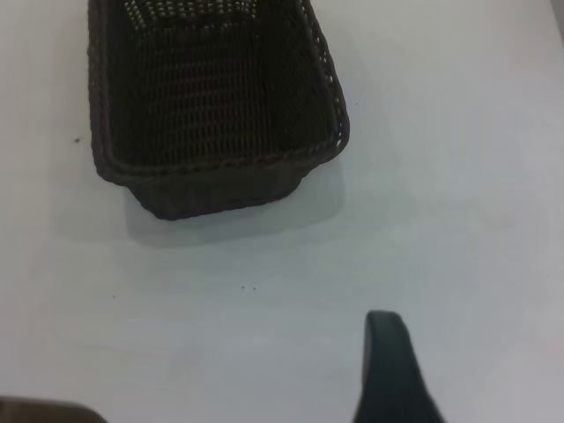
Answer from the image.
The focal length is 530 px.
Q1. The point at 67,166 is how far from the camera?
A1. ~501 mm

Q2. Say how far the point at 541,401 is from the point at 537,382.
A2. ~14 mm

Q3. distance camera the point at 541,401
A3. ~408 mm

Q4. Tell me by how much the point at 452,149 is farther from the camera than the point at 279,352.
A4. ~107 mm

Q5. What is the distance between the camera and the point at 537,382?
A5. ~415 mm

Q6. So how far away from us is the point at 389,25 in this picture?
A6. ~613 mm

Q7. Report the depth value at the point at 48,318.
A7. ~428 mm

